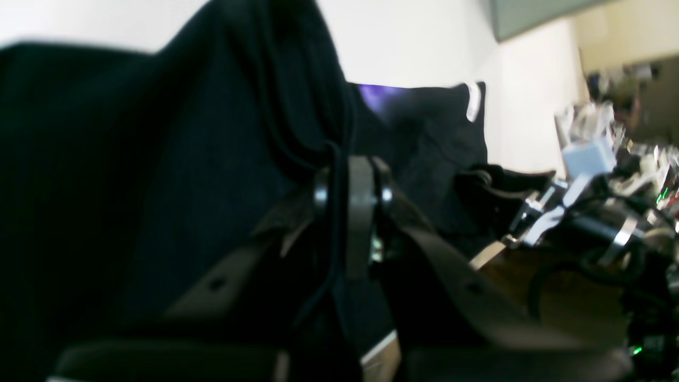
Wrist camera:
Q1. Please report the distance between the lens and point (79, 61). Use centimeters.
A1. approx. 14.7 centimeters

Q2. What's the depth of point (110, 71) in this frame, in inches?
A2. approx. 6.1 inches

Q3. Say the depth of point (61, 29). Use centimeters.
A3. approx. 14.2 centimeters

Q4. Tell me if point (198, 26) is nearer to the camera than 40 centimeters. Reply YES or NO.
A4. YES

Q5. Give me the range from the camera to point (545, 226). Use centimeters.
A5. approx. 30.7 centimeters

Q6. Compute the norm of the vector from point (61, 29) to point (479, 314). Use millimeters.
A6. approx. 219 millimeters

